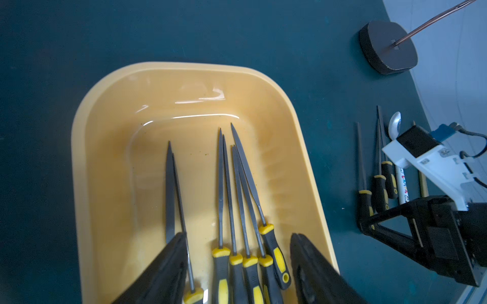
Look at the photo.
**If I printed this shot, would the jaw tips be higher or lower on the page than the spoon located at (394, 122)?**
lower

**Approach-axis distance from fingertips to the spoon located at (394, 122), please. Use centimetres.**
25.4

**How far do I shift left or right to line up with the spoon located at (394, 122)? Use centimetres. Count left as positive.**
-29.9

